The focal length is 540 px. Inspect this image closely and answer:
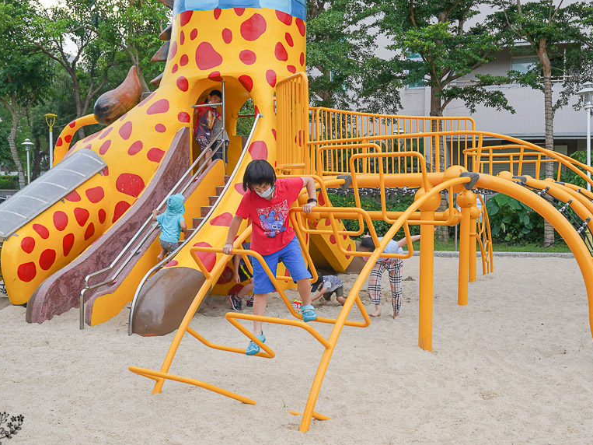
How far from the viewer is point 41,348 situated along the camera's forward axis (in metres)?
5.44

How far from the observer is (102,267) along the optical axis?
6833mm

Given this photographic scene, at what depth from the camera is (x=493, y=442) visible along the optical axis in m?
3.17

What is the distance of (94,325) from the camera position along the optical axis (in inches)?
244

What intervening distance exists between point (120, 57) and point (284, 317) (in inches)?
804

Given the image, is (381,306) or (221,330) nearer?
(221,330)

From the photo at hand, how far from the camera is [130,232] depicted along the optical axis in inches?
279

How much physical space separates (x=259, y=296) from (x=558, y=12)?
13.6m

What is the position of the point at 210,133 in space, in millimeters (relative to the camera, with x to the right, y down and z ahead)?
(-1380, -1429, 8805)

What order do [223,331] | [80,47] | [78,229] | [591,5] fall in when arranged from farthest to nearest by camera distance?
[80,47]
[591,5]
[78,229]
[223,331]

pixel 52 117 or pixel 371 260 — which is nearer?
pixel 371 260

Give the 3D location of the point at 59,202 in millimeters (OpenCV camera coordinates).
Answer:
(-3066, -256, 7195)

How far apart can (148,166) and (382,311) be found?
386cm

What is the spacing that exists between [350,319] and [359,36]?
43.7 ft

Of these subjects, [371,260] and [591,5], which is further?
[591,5]

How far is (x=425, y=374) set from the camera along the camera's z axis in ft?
14.7

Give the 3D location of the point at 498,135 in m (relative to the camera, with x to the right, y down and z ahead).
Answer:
(2.27, -0.97, 6.01)

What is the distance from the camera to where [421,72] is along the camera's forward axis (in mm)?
15826

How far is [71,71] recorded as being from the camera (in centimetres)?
2443

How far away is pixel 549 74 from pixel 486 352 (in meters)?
11.4

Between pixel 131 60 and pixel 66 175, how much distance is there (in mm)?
15752

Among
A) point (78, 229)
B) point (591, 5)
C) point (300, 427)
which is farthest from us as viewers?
point (591, 5)

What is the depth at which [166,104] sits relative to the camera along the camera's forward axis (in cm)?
809
